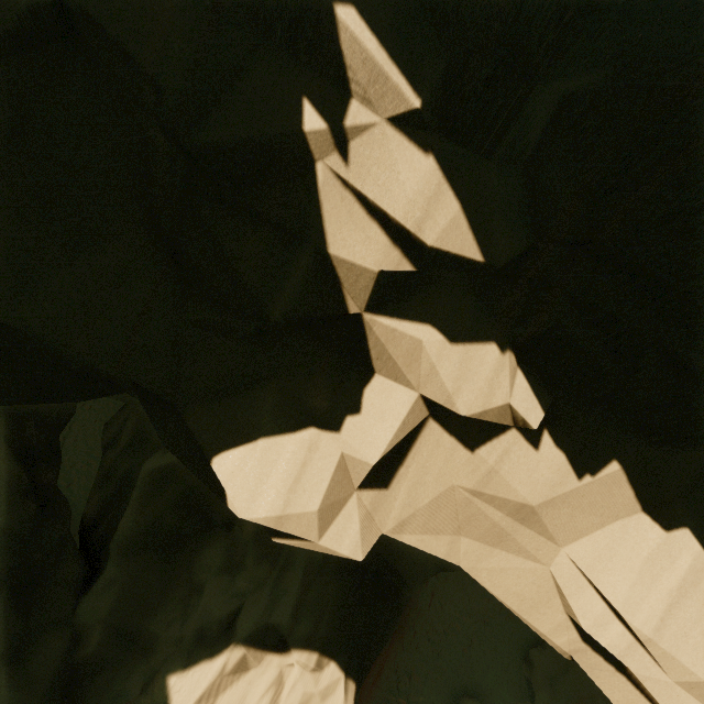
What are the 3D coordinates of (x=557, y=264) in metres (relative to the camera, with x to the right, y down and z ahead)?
(1.85, -0.79, 3.17)

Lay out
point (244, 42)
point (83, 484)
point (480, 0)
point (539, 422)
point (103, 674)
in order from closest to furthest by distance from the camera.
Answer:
point (480, 0) → point (244, 42) → point (539, 422) → point (103, 674) → point (83, 484)

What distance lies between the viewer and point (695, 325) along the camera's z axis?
9.14ft

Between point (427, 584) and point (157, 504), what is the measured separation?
14617mm

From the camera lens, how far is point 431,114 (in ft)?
8.49

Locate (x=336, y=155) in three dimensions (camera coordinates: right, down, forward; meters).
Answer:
(-0.13, -1.56, 2.79)

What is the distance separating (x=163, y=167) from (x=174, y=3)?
4.02 ft

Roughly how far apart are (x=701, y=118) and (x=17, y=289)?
578 centimetres

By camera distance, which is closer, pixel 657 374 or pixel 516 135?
pixel 516 135

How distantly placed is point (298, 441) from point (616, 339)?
10.7 ft

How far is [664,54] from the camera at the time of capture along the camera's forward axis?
2109 mm

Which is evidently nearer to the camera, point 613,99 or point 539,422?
point 613,99

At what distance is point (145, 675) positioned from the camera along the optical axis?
28.2 ft

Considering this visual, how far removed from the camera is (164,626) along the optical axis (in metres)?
8.84

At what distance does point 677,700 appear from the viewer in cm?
434

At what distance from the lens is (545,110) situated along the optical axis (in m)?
2.55

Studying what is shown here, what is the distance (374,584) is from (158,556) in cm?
706

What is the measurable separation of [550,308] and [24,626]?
11.4 m

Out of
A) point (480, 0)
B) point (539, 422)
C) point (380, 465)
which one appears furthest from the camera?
point (380, 465)

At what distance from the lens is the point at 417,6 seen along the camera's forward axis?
241 centimetres

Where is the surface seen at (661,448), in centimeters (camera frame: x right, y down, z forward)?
(327, 102, 372)

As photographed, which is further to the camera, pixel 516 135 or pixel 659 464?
pixel 659 464

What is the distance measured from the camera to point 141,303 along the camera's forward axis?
3.71 m
